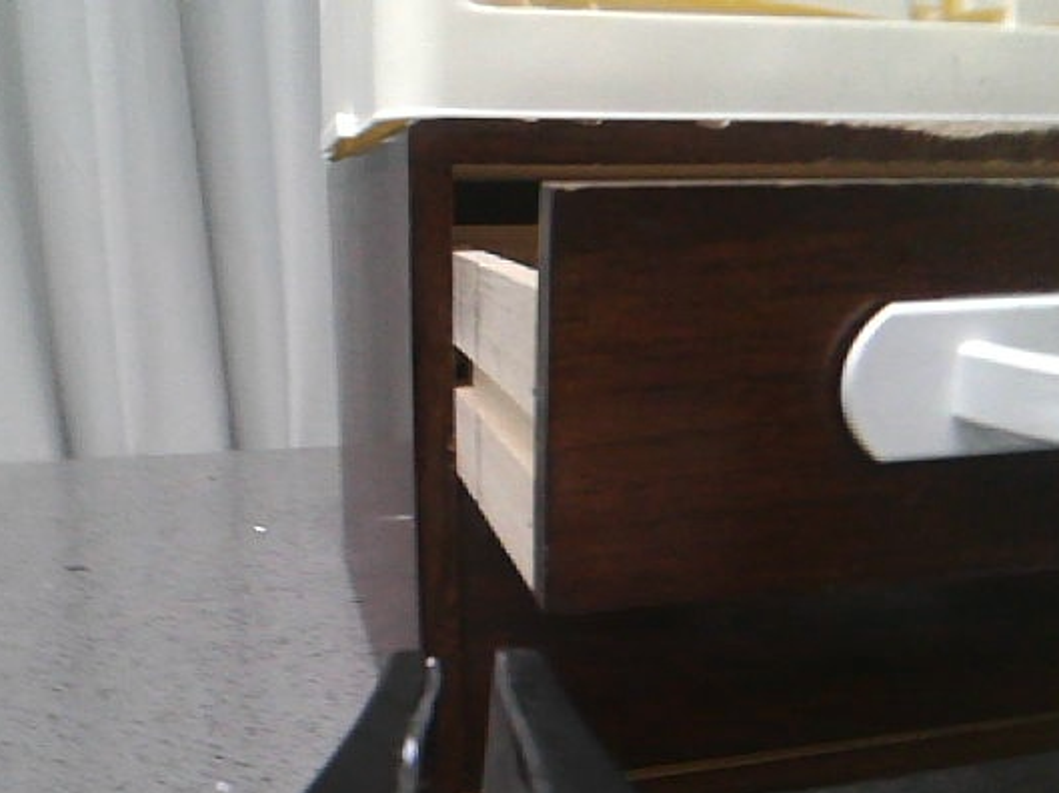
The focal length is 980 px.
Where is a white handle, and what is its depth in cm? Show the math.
Location: (981, 379)
Edges: (971, 299), (979, 453)
Size in pixels = √((979 − 971)² + (453 − 299)²) = 154 px
Real size ≈ 2.9 cm
Distance = focal length × real size ÷ size in pixels = 980 × 2.9 ÷ 154 = 18.5 cm
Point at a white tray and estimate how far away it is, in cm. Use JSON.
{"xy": [669, 61], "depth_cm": 27.1}
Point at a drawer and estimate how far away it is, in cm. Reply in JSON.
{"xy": [711, 481], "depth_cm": 18.7}
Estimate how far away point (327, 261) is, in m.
0.806
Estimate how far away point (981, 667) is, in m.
0.329
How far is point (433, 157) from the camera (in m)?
0.259
